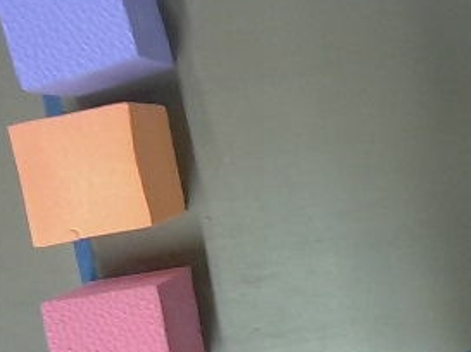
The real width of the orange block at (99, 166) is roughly 3.1 in.
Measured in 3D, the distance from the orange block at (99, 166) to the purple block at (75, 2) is 3.0 in.
